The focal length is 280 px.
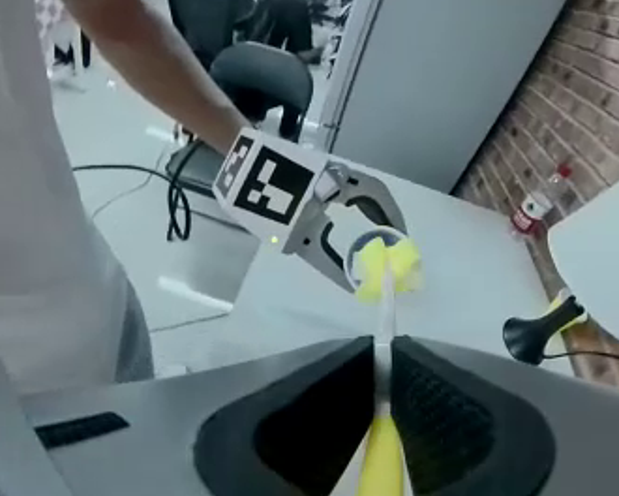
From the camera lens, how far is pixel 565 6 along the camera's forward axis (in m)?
0.438

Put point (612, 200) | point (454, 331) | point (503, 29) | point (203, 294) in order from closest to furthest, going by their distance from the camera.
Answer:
point (612, 200) → point (454, 331) → point (503, 29) → point (203, 294)

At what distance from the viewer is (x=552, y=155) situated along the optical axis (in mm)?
525

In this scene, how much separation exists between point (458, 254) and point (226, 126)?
0.480 m

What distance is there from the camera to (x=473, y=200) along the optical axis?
2.955 feet

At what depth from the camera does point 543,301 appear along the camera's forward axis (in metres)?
0.480

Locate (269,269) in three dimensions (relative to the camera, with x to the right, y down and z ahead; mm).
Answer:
(-60, 32, 435)

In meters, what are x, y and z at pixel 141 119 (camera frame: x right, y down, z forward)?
(-1.274, -0.873, 1.906)

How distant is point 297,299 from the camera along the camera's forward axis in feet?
1.356

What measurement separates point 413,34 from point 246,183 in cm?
72.8

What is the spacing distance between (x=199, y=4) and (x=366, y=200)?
4.010 feet

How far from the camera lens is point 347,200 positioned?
10.89 inches

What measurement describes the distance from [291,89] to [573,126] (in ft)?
3.187

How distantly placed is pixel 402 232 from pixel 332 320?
0.174 metres

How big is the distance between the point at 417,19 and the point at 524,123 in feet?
1.517

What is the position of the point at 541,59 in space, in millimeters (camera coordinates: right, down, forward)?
(710, -587, 573)

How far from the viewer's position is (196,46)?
3.507 feet

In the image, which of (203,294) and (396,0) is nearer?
(396,0)

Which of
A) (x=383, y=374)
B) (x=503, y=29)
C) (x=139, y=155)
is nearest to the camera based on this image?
(x=383, y=374)

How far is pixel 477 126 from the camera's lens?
0.753 meters

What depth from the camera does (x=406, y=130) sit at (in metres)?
0.829

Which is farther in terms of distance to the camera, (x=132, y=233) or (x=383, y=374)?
(x=132, y=233)

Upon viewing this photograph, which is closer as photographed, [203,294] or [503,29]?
[503,29]
